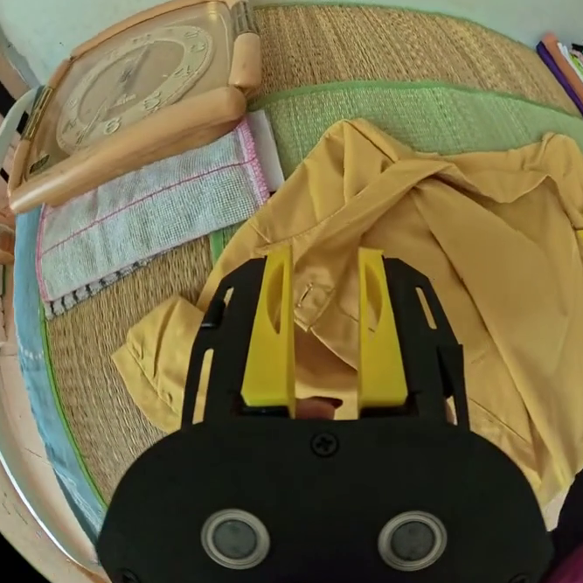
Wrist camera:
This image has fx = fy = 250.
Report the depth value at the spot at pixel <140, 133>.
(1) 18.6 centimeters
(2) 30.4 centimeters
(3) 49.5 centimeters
(1) 18.6 centimeters
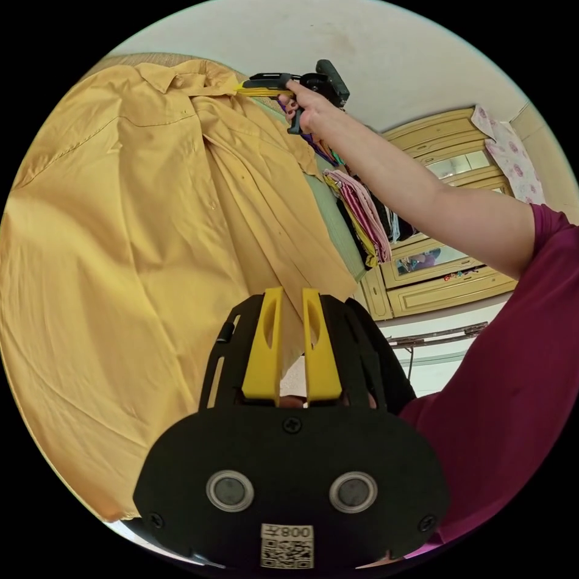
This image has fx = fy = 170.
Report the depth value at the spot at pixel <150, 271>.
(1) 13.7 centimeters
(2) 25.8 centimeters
(1) 13.7 centimeters
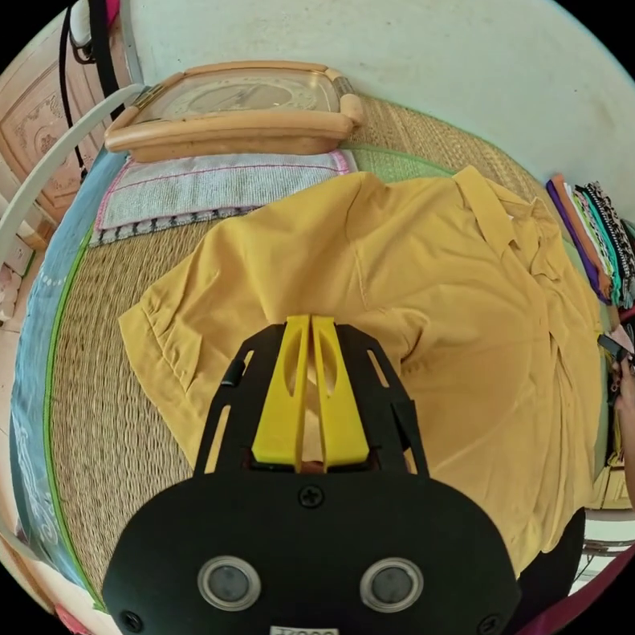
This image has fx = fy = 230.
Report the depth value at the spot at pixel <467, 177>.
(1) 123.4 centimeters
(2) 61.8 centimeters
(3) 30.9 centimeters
(3) 30.9 centimeters
